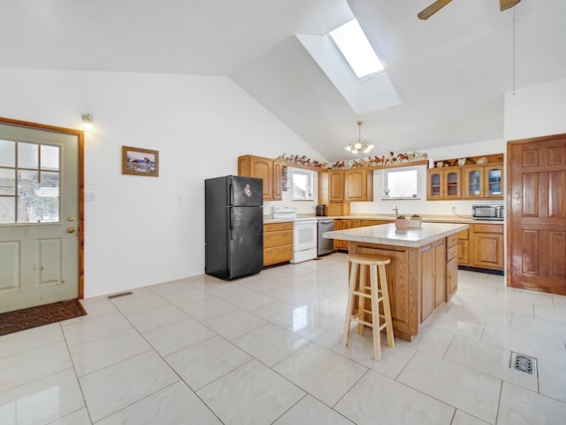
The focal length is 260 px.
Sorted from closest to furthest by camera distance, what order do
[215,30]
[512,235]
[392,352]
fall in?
[392,352] < [215,30] < [512,235]

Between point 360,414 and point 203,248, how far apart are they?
11.4ft

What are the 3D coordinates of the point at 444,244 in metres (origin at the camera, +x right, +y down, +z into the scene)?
(1.71, 0.34, 2.90)

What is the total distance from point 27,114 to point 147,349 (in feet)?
9.49

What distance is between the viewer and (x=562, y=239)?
3528mm

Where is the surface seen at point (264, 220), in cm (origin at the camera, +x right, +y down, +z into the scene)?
(-36, 15, 491)

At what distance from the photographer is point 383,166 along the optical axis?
242 inches

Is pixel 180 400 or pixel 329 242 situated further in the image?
pixel 329 242

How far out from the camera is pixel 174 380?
5.73 feet

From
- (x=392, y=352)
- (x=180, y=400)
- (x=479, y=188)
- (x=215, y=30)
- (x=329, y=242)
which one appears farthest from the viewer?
(x=329, y=242)

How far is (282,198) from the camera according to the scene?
5.69 metres

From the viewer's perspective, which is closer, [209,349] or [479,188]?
[209,349]

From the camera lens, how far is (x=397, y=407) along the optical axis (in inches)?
60.5

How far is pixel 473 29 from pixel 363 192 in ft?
11.9

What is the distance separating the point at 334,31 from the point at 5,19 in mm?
3697

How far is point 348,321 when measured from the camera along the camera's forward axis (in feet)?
7.36

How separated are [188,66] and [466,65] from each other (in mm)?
3830

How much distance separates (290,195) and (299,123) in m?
1.61

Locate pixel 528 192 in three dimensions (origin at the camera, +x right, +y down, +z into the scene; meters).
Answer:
(3.32, -0.27, 3.72)

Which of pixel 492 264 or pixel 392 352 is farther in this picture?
pixel 492 264

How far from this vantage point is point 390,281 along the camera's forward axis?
236 cm

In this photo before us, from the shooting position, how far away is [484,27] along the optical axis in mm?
3055

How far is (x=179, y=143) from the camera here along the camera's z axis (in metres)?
4.11
